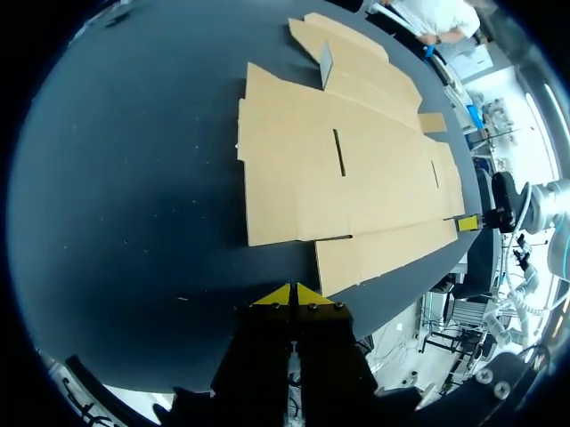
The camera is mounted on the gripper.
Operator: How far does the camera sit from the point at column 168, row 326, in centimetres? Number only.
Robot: 8.6
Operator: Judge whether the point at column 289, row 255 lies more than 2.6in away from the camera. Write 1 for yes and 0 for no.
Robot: 1
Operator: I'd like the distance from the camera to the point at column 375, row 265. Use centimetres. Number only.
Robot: 14.4
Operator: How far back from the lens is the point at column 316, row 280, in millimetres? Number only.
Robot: 127
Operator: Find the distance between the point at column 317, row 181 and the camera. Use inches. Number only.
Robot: 5.3
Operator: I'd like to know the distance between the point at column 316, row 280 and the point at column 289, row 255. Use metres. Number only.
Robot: 0.028
